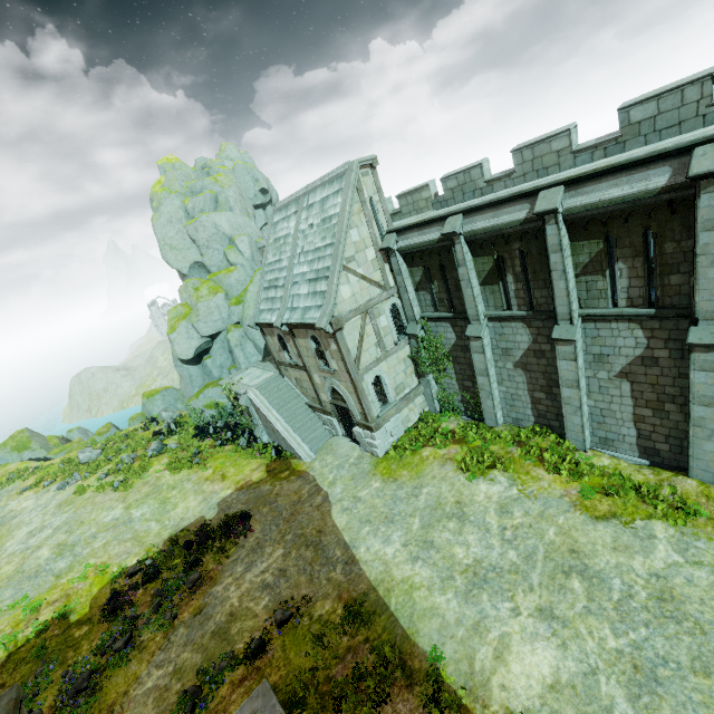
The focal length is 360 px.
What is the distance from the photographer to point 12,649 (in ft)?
46.9

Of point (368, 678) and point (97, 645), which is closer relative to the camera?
point (368, 678)

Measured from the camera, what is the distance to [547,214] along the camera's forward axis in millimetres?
11477

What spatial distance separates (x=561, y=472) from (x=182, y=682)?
14588mm

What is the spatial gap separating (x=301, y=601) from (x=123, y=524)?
13.0 metres

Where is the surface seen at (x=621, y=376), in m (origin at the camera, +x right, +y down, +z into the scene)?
(9.21, 0.68, 12.41)

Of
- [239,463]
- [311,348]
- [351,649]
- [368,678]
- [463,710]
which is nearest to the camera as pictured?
[463,710]

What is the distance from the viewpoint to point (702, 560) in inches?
372

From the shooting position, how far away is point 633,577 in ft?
31.4

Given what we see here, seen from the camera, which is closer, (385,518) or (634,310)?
(634,310)

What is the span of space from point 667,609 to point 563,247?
10218 mm

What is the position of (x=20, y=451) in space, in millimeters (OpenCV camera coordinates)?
(-32947, 9234, 34969)

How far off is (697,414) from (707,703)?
7115mm

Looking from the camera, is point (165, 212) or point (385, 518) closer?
point (385, 518)

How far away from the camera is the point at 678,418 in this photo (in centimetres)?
1163

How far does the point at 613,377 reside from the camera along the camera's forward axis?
41.5 feet

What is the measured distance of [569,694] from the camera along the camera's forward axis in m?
7.97

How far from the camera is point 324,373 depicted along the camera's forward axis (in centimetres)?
1919

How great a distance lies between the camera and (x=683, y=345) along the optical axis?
10789mm

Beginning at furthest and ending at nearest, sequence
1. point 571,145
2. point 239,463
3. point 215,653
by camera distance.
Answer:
point 239,463 → point 571,145 → point 215,653

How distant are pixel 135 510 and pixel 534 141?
27.1 meters

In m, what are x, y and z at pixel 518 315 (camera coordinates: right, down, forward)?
(6.45, -1.67, 14.27)

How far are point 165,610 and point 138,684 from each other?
2445 mm
